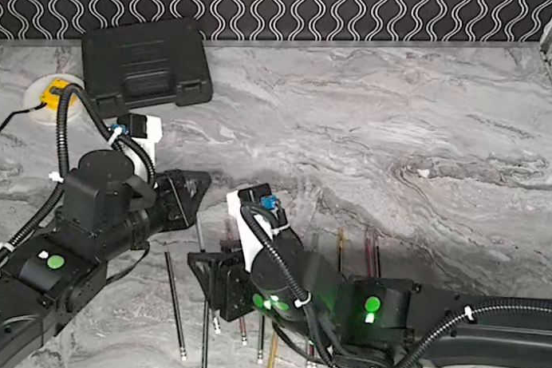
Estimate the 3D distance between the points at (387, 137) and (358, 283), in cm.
52.2
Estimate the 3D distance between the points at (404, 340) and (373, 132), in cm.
59.6
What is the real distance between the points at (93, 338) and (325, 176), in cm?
45.7
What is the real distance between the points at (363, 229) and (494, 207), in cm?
22.9
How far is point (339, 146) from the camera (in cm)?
107.3
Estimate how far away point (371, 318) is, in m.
0.563
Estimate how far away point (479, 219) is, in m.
0.987
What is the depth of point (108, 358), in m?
0.849
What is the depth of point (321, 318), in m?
0.559
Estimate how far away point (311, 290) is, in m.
0.538
